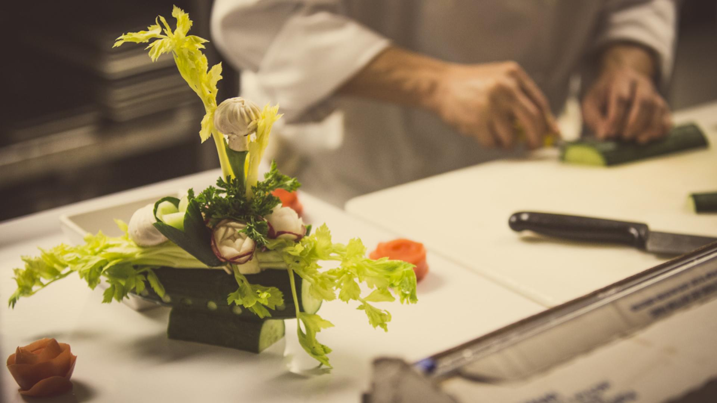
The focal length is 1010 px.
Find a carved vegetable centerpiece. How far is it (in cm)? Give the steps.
Position in the image: (227, 237)
Edges: (115, 44), (385, 328)
Span in the image = √((385 - 115)² + (328 - 44)²) = 392 px
Physical span ≈ 28.5 cm
Distance = focal length × physical span / span in the image = 1010 × 28.5 / 392 = 73.4 cm
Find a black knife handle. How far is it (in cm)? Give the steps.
Position in the image: (580, 227)
Edges: (508, 220), (646, 236)
Span in the image = √((646 - 508)² + (236 - 220)²) = 139 px
Physical span ≈ 13.0 cm
Distance = focal length × physical span / span in the image = 1010 × 13.0 / 139 = 94.5 cm
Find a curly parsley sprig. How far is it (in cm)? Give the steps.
Position in the image: (242, 205)
Edges: (199, 208), (300, 185)
Span in the image = √((300 - 199)² + (208 - 185)²) = 104 px
Physical span ≈ 7.4 cm
Distance = focal length × physical span / span in the image = 1010 × 7.4 / 104 = 71.9 cm
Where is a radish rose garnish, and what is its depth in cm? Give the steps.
Position in the image: (234, 246)
Edges: (218, 223), (254, 272)
Span in the image = √((254 - 218)² + (272 - 223)²) = 61 px
Physical span ≈ 4.4 cm
Distance = focal length × physical span / span in the image = 1010 × 4.4 / 61 = 72.9 cm
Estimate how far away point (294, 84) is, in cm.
128.7
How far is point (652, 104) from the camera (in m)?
1.27
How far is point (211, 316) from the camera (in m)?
0.79
